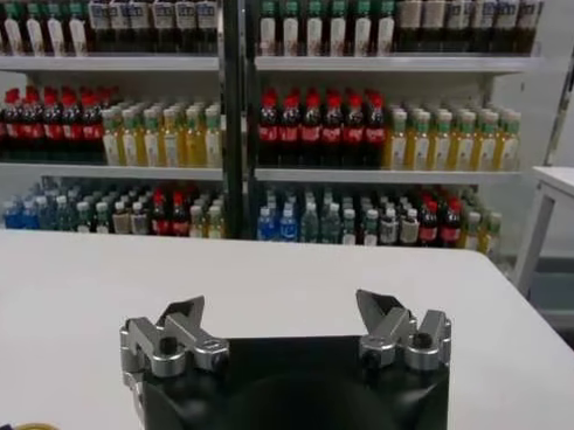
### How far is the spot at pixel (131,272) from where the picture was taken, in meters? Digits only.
0.54

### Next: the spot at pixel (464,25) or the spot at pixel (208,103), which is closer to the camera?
spot at pixel (464,25)

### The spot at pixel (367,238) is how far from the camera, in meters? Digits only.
1.38

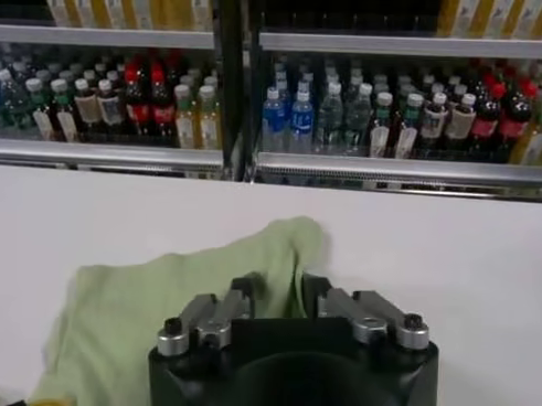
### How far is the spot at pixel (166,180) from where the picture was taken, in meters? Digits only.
0.32

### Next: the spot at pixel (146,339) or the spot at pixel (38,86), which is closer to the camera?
spot at pixel (146,339)

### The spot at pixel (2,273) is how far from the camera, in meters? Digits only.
0.25

